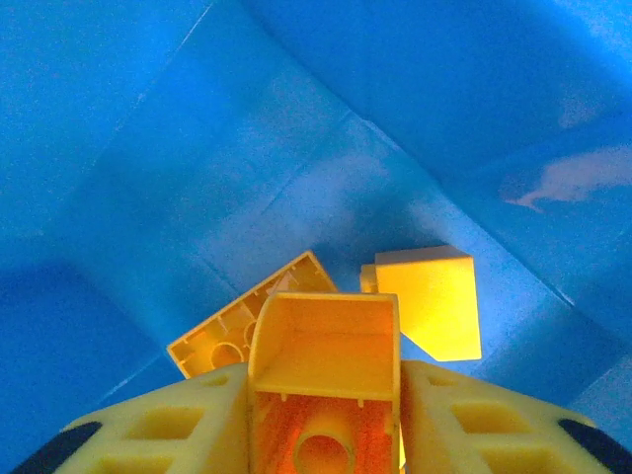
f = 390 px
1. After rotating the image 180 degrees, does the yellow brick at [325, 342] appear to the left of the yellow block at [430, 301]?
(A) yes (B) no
B
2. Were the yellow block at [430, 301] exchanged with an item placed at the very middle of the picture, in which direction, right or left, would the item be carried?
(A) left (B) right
B
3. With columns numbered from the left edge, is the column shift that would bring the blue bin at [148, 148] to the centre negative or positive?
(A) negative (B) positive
B
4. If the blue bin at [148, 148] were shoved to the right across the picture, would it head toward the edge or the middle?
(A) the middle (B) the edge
A
